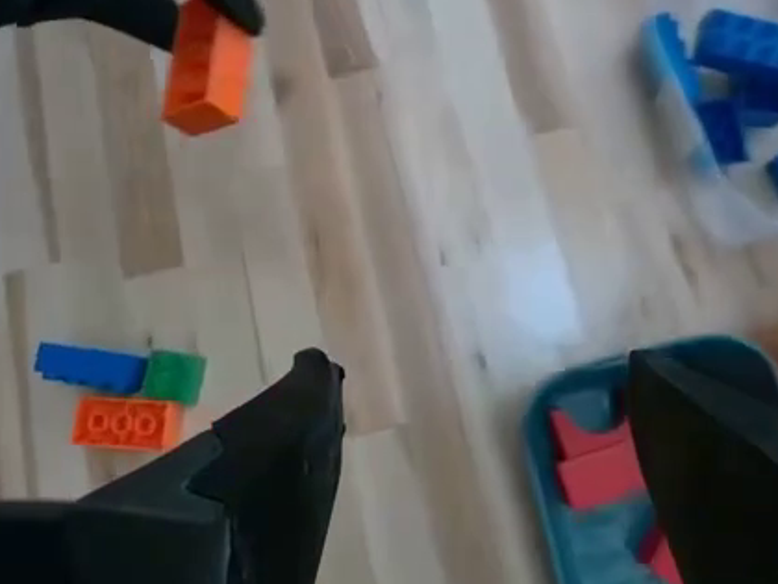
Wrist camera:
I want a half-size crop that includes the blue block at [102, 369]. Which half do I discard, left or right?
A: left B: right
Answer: B
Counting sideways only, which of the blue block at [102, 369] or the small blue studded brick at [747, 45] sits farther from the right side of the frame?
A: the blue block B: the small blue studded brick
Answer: A
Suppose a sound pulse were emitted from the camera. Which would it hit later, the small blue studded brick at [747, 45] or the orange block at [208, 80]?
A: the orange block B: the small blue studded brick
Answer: B
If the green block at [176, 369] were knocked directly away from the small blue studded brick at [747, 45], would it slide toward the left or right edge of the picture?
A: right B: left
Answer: B
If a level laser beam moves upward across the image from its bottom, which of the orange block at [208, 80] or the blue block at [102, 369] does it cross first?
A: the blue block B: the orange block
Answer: A
